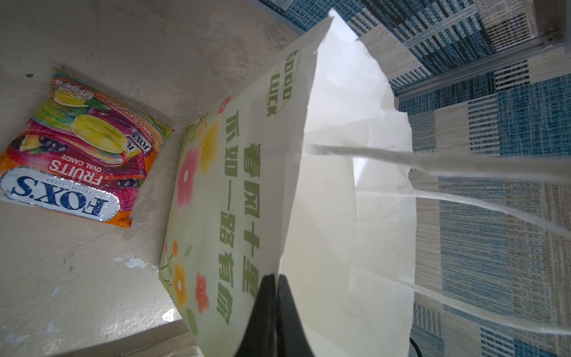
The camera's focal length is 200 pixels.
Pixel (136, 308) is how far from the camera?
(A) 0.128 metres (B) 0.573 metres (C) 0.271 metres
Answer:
C
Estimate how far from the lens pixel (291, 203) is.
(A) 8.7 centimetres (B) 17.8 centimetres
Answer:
A
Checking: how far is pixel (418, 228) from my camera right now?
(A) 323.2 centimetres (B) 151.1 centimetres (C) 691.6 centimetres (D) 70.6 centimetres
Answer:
D
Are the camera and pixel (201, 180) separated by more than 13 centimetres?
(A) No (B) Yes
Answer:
B
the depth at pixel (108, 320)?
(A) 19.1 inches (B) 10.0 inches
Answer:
B
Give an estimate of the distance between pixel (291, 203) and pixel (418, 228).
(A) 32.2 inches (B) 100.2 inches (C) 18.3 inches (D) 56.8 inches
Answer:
A
